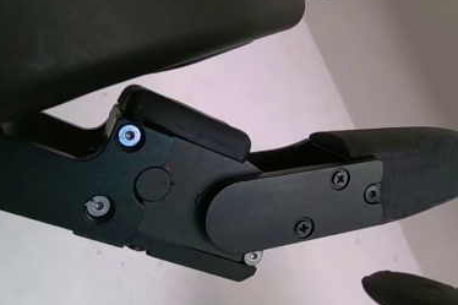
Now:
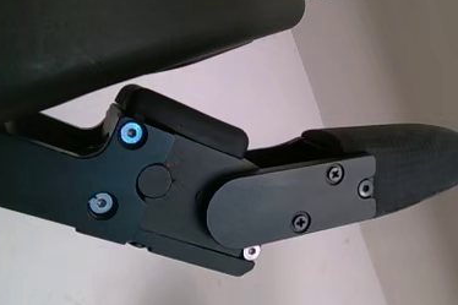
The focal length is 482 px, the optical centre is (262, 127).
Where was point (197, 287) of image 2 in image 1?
out of view
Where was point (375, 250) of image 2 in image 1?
[424, 268]
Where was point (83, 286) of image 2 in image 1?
out of view
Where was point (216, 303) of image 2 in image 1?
out of view
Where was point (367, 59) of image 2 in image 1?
[396, 64]
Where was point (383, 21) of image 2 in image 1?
[409, 23]
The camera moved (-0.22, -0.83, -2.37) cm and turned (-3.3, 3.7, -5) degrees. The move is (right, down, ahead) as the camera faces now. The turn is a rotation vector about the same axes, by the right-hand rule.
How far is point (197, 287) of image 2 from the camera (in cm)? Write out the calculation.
In image 1: out of view, so can't triangulate
Estimated depth ≈ 28.5 cm
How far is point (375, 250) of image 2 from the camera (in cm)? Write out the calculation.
In image 1: (424, 268)
Lens distortion: small
Without the rotation = (424, 268) rotated by (3.3, -3.7, 5) degrees = (377, 248)
Shift in x = 377 − 375 = 2 px, too small to triangulate
Estimated depth ≈ 58.0 cm
